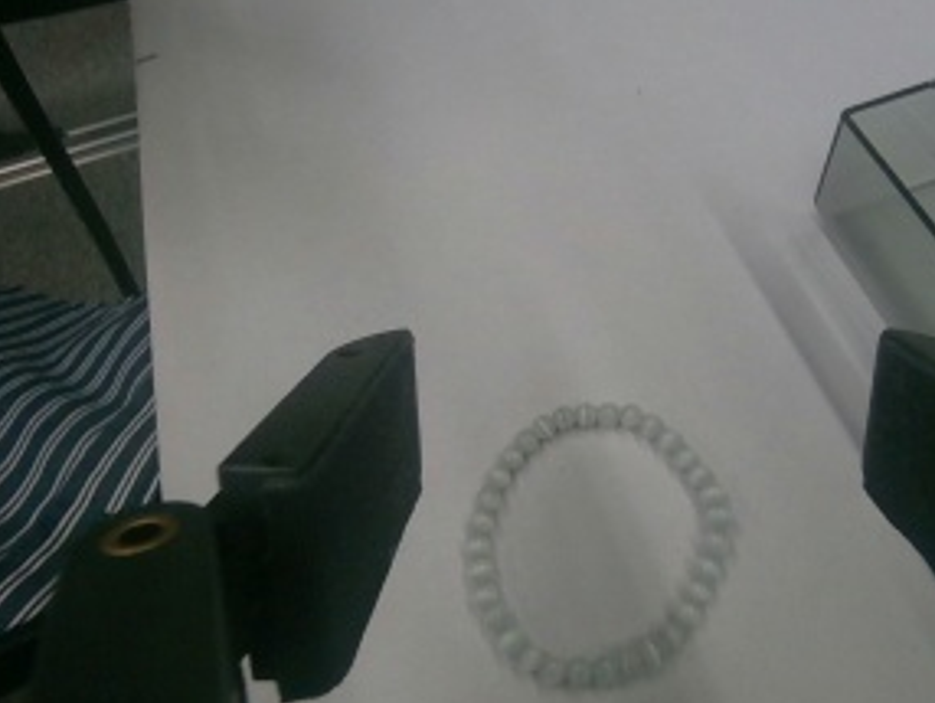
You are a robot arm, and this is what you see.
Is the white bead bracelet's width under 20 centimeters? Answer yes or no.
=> yes
